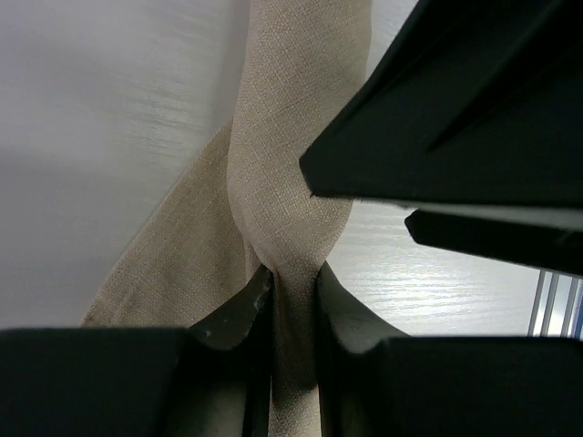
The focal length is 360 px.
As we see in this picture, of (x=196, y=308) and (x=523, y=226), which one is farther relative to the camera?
(x=196, y=308)

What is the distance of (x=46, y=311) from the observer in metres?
0.122

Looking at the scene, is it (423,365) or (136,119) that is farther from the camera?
(136,119)

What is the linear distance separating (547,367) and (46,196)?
0.451 feet

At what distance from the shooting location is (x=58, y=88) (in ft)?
0.377

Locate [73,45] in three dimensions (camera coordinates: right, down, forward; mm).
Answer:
(-73, -57, 115)

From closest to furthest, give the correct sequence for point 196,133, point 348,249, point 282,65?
1. point 282,65
2. point 196,133
3. point 348,249

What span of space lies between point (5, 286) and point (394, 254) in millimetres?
166

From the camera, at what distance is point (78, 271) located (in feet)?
0.409

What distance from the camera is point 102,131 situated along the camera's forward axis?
0.401ft

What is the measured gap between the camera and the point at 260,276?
0.120 m

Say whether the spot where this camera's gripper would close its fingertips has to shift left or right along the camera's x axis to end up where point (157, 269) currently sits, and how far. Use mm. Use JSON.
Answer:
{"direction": "left", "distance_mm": 50}

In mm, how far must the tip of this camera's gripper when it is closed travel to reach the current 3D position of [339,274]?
36

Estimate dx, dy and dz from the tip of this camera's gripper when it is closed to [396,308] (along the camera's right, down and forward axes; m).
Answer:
(0.057, 0.030, 0.048)

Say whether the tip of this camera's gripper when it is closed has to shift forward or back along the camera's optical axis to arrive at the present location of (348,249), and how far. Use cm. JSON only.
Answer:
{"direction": "forward", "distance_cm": 2.8}

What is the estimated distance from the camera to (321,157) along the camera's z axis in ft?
0.297

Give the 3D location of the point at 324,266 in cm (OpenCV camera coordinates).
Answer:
(1.0, 1.7, 13.3)

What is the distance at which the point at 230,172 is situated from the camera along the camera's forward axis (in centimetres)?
12.4

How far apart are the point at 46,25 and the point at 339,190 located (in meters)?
0.107

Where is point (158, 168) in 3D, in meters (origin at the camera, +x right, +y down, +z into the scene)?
(-0.051, -0.019, 0.132)

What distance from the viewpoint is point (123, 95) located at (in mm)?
123

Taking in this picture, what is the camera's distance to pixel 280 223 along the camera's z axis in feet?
0.381

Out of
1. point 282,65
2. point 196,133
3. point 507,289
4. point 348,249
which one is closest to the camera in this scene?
point 282,65

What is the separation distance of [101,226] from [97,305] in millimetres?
28

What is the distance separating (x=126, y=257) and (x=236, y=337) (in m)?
0.076

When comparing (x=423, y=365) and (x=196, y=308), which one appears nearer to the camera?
(x=423, y=365)
